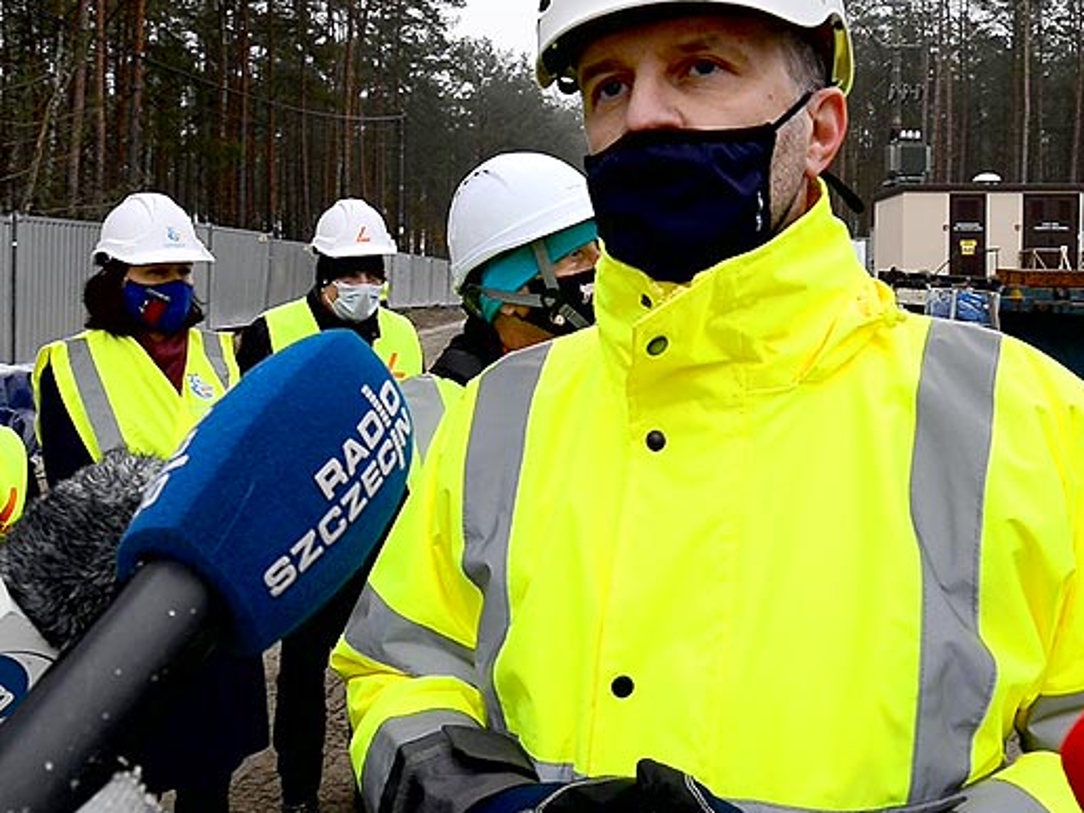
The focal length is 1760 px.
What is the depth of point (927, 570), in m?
1.401
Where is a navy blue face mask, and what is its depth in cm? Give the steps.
Location: (685, 196)
Edges: (599, 225), (814, 93)
Size in pixels = √((814 - 599)² + (225 - 93)²) = 252 px
True size ≈ 22.5 cm
Distance = focal length · true size / size in pixels = 1760 · 22.5 / 252 = 157.1 cm
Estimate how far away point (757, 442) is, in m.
1.470
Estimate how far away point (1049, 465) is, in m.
1.426
